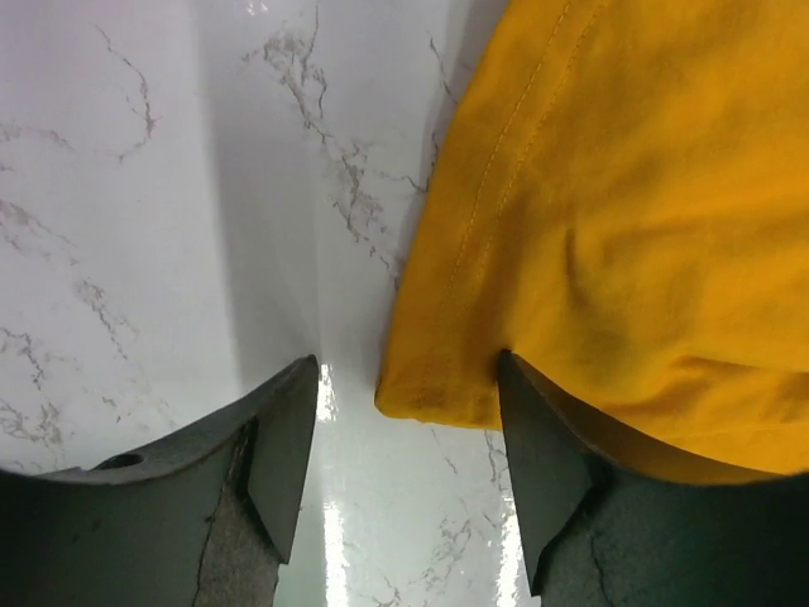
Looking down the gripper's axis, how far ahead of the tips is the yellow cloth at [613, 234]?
roughly 17 mm
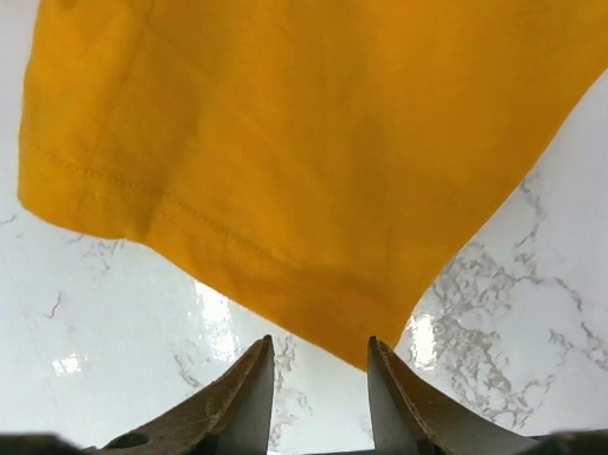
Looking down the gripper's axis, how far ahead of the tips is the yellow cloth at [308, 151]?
roughly 54 mm
